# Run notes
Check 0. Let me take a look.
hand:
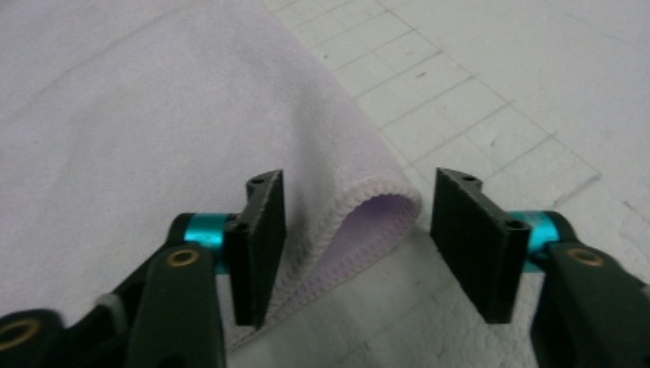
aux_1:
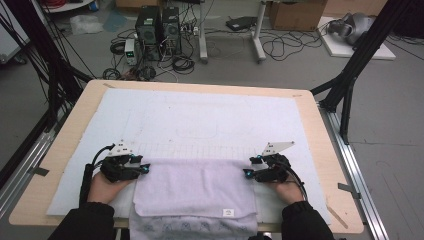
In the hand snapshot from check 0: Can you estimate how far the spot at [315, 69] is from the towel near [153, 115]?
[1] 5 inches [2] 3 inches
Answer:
2
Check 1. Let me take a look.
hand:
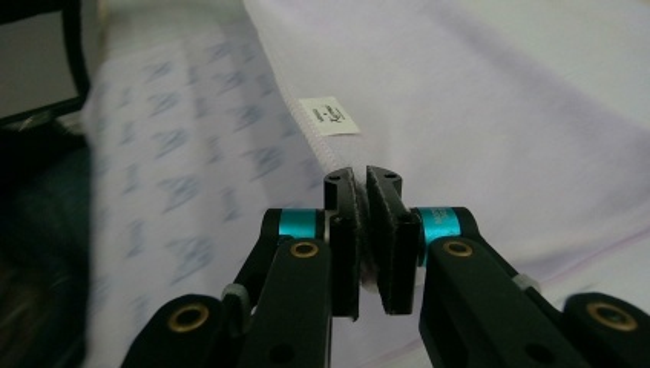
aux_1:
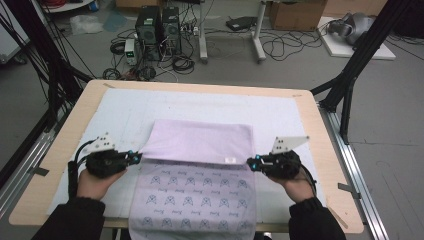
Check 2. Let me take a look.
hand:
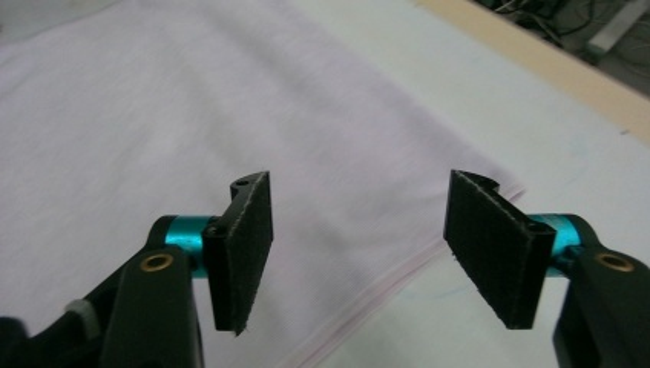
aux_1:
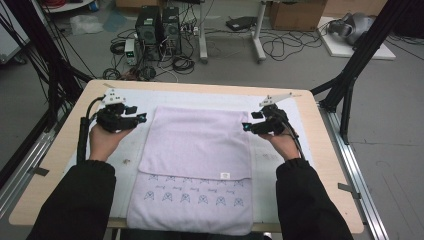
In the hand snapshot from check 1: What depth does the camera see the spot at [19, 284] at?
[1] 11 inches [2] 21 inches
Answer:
1
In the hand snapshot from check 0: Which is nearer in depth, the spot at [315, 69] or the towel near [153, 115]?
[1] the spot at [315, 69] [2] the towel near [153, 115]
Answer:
1
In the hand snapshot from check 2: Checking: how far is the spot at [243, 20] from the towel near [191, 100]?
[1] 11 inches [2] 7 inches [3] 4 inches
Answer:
3
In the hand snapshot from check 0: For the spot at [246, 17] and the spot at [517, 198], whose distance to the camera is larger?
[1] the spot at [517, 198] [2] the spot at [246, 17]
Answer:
2
